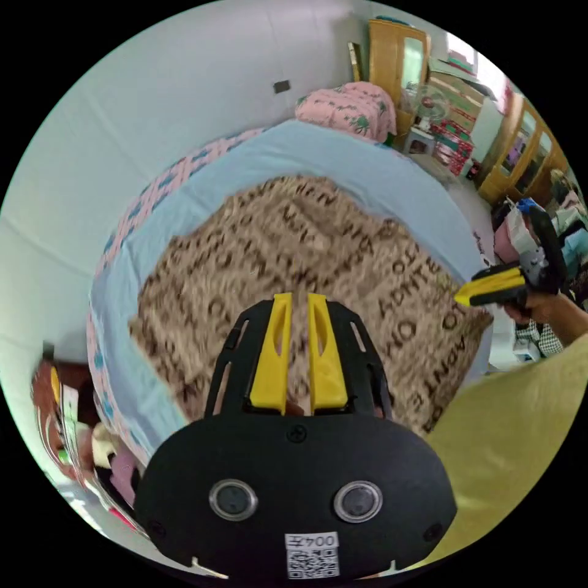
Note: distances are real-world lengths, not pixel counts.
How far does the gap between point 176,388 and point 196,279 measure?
299 millimetres

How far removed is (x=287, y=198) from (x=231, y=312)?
37.5 cm

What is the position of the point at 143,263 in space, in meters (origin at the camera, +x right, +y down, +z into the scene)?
(-0.591, -0.140, 0.510)

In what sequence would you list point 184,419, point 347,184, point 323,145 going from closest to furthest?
1. point 184,419
2. point 347,184
3. point 323,145

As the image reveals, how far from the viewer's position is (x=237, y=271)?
429 millimetres

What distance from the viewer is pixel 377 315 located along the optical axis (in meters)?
0.372

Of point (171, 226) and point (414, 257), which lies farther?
point (171, 226)

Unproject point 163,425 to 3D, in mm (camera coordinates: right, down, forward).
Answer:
(-397, 385, 344)

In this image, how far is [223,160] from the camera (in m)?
0.633

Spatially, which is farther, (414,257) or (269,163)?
(269,163)

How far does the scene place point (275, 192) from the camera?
49.9cm

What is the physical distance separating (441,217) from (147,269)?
1.068m

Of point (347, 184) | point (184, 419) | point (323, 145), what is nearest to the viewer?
point (184, 419)

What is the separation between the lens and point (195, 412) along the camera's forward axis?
0.328 metres

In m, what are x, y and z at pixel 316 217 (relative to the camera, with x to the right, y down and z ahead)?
(0.060, -0.224, 0.447)

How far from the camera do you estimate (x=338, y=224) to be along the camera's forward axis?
42.7cm

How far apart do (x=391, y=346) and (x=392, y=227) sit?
0.321 metres

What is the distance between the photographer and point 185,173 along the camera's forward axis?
667 mm

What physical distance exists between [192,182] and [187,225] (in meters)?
0.302

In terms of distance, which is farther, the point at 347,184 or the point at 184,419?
the point at 347,184

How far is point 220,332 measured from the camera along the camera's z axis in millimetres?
378

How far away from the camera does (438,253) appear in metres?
0.398

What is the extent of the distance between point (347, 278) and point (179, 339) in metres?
0.452
